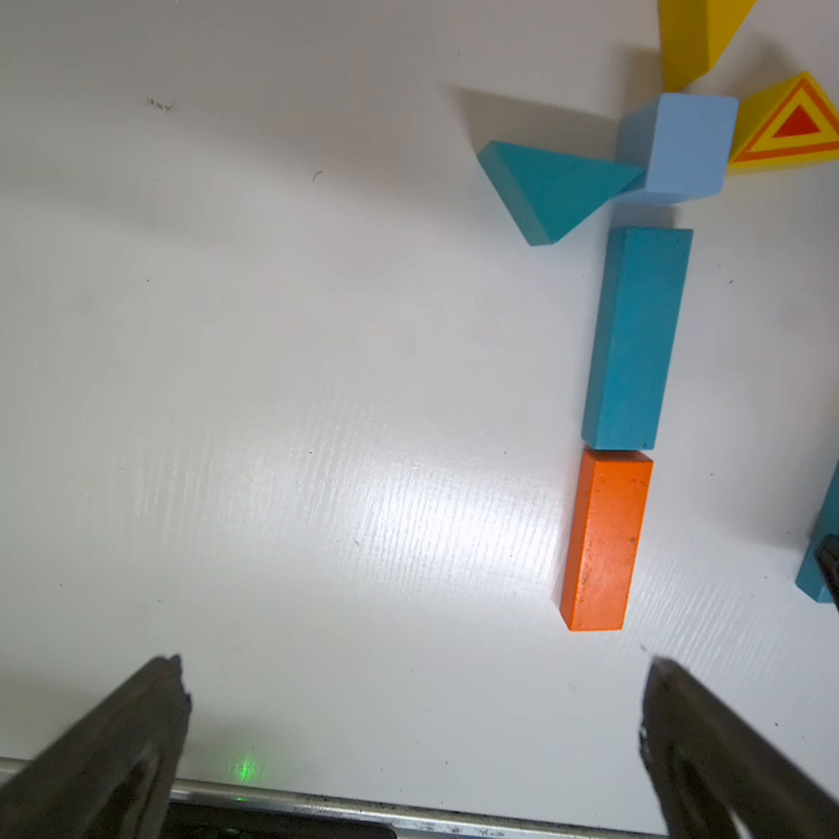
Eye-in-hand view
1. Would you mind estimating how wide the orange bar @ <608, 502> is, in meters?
roughly 0.032 m
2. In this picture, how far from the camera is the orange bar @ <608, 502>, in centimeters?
roughly 22.3 cm
